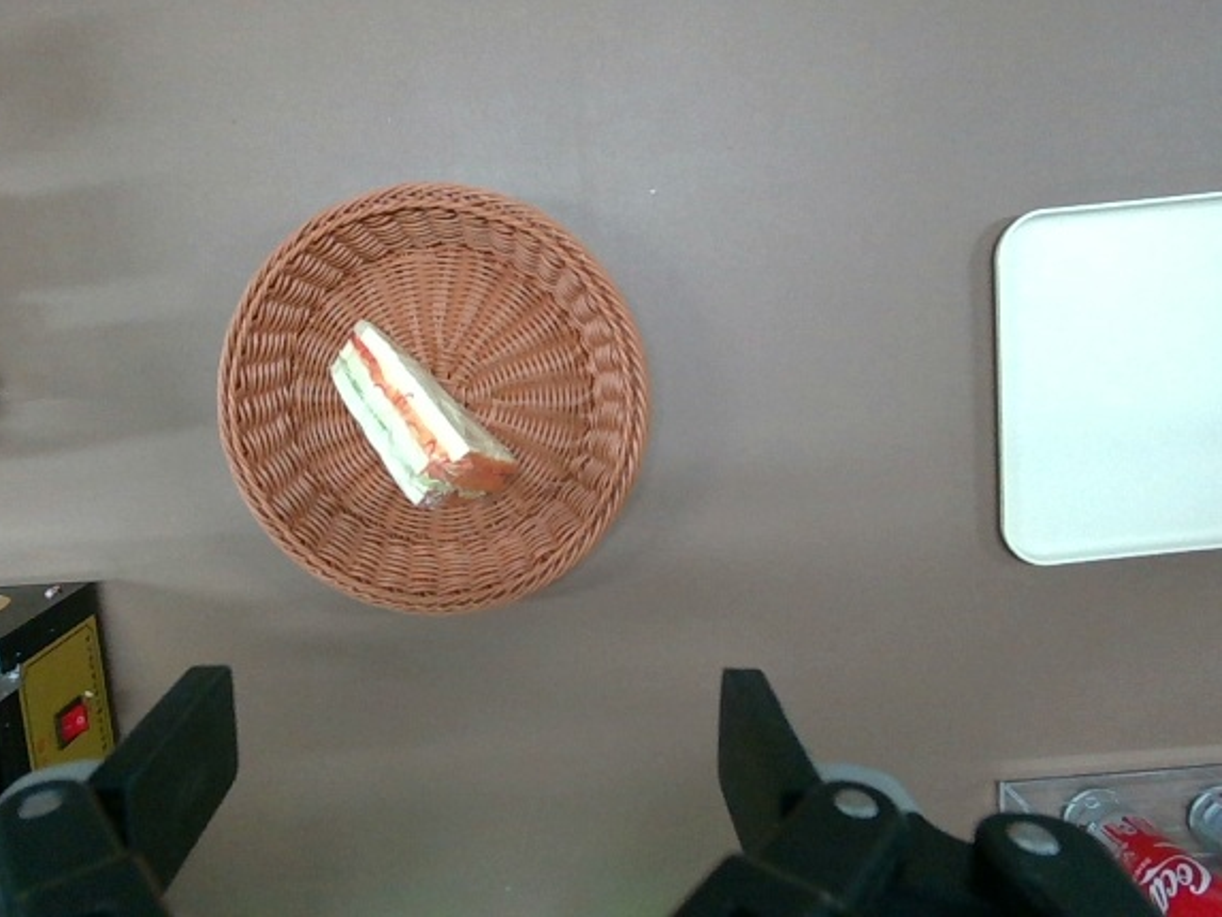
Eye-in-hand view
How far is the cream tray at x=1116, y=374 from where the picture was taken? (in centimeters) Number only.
61.1
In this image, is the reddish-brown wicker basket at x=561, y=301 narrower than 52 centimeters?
Yes.
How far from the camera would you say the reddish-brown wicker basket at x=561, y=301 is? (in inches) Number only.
23.2
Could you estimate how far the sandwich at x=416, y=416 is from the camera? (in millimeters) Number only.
515
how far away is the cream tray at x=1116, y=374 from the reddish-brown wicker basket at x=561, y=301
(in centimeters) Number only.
41.7
